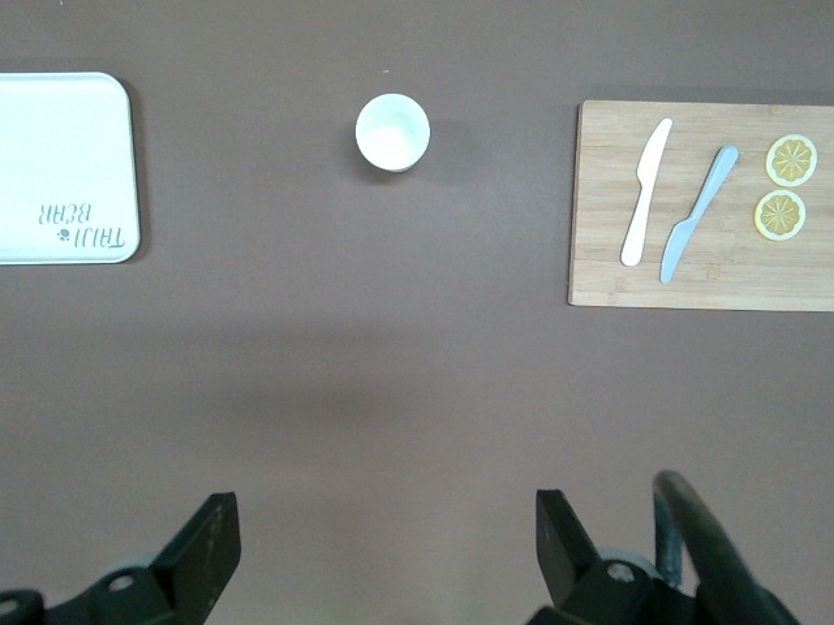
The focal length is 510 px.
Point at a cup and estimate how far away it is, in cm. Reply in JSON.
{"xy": [392, 124], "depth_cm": 52.9}
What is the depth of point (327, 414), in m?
0.636
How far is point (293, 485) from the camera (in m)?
0.648
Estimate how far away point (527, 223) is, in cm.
60.5
